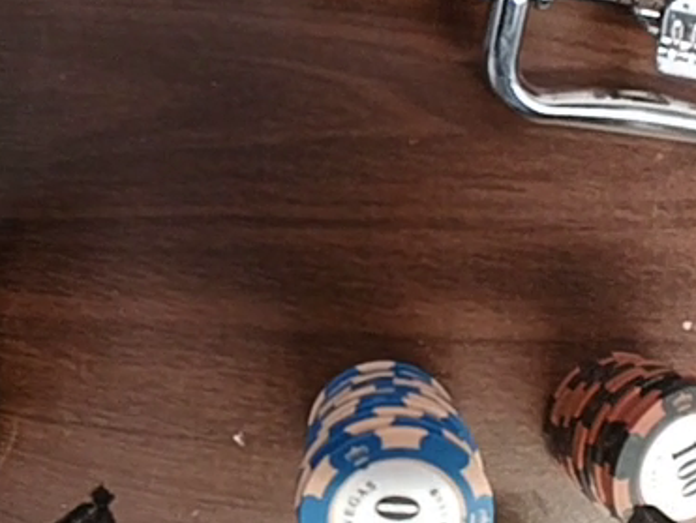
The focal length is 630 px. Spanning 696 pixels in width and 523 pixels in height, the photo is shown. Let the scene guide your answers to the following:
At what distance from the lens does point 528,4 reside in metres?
0.138

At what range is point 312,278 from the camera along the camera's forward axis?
16.5cm

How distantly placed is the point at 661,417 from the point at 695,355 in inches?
2.07

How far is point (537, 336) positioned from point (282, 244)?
0.238 feet

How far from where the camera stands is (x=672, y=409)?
124 mm

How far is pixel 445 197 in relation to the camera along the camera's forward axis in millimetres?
164

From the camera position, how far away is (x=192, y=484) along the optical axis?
166mm

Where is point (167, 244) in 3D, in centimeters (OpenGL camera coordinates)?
(-4.8, 0.4, -16.5)

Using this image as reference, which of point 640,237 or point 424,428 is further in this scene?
point 640,237

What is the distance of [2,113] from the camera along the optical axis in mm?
165

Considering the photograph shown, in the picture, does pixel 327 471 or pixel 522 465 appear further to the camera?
pixel 522 465

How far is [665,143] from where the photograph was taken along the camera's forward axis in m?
0.163

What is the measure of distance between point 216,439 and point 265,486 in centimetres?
1.9

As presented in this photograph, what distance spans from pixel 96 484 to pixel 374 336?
92mm

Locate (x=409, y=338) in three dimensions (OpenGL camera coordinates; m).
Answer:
(0.016, -0.020, -0.165)

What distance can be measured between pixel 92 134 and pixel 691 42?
0.163 meters

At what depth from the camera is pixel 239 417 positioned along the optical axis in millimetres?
166

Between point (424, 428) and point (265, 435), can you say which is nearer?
point (424, 428)

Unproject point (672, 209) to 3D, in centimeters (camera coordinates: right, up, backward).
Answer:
(9.3, 1.4, -16.4)

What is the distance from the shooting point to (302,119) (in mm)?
164

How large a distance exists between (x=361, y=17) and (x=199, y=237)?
0.242 ft
